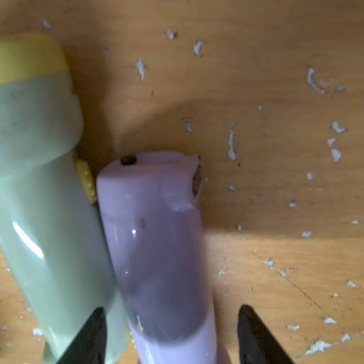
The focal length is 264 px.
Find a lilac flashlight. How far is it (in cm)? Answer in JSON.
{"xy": [151, 223], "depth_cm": 8.5}
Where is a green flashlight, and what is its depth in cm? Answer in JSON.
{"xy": [30, 215], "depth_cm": 8.3}
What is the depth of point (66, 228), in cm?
8.9
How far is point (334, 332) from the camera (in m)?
0.138
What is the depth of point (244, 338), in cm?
9.0
